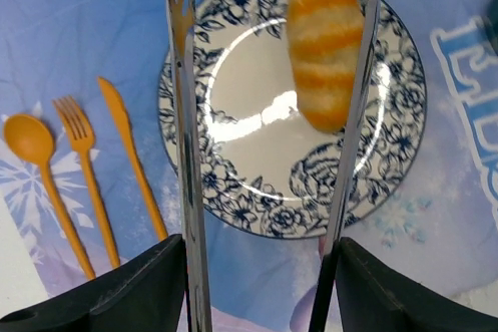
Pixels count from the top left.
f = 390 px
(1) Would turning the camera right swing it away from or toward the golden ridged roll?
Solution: toward
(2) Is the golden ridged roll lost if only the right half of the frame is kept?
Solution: no
